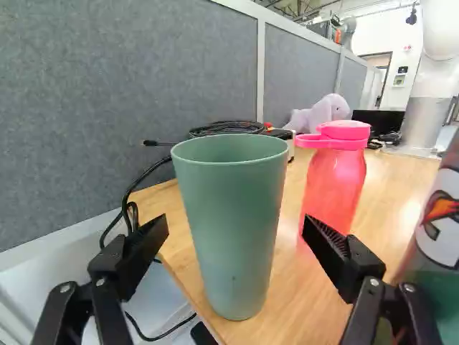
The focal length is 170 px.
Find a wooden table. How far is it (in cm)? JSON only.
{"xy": [308, 308], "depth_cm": 17.0}
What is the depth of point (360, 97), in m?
1.64
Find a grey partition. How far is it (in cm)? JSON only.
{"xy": [129, 93], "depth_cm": 38.4}
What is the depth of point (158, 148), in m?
0.46
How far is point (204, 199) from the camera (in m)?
0.11
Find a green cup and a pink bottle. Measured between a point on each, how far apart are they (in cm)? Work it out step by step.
Green cup: at (232, 216), depth ≈ 10.8 cm
Pink bottle: at (336, 177), depth ≈ 19.6 cm
Gap across the image ≈ 12.0 cm
Depth gap = 19.6 − 10.8 = 8.8 cm
Straight-line distance = √(gap across the image² + depth gap²) = √(12.0² + 8.8²) = 14.9 cm
